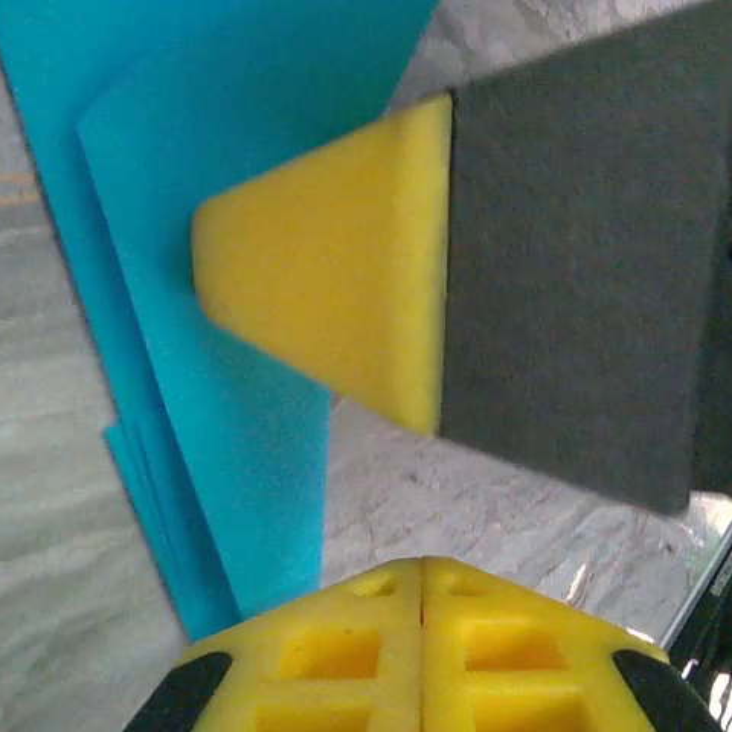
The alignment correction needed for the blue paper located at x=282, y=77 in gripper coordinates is 0.9 inches left and 2.9 inches up.
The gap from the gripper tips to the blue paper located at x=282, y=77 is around 3.4 inches.
